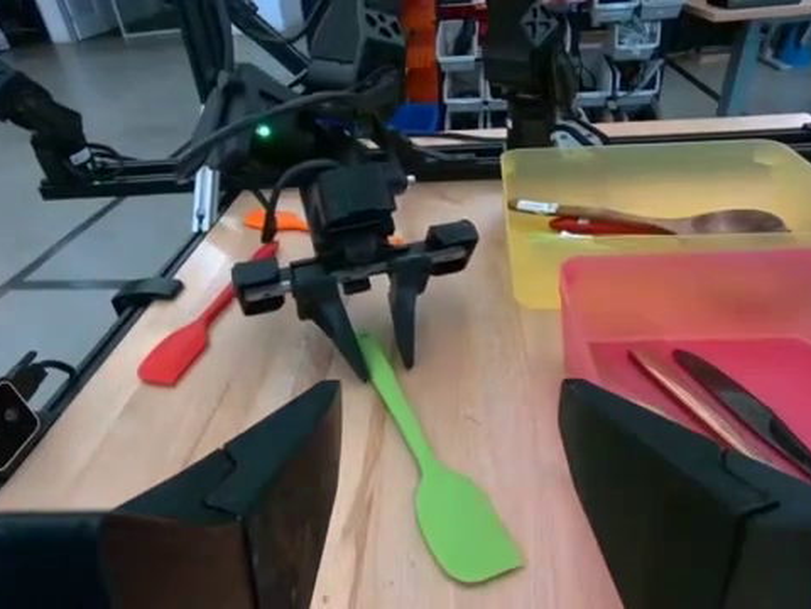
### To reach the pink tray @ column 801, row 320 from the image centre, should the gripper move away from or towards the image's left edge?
Away from.

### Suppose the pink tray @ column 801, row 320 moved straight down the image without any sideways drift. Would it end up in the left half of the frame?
No.

